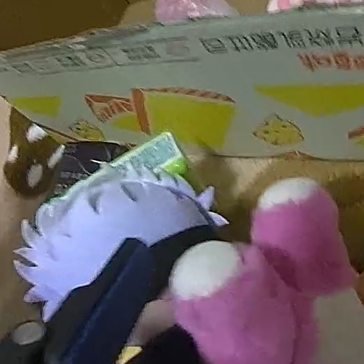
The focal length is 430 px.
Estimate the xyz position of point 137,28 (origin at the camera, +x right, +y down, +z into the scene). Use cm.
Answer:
(-1.8, -5.4, 14.9)

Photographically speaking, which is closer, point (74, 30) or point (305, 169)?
point (305, 169)

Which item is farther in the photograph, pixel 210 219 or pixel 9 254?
pixel 9 254

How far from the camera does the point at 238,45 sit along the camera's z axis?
5.61 inches

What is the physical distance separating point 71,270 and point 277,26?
11.1cm

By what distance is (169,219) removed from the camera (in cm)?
16.0

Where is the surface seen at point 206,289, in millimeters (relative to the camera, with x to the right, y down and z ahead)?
(5, 25, 101)

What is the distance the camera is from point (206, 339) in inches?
4.12

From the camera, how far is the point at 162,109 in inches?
8.12

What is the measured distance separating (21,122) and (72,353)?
0.995ft

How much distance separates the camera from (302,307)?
0.373ft

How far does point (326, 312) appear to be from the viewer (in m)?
0.12

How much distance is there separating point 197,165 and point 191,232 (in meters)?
0.10

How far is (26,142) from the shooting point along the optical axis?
0.34 metres

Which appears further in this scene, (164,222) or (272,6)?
(272,6)

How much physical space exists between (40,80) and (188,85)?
87 millimetres

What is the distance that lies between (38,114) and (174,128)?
0.320 feet

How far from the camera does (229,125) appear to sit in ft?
0.67

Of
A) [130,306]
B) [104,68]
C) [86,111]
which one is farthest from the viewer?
[86,111]

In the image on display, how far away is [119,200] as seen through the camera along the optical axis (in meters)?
0.16

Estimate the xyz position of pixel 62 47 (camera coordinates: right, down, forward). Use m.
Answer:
(-0.054, -0.055, 0.175)

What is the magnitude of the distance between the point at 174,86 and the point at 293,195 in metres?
0.08

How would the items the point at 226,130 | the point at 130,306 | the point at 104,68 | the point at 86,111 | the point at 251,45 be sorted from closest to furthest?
the point at 130,306 → the point at 251,45 → the point at 104,68 → the point at 226,130 → the point at 86,111
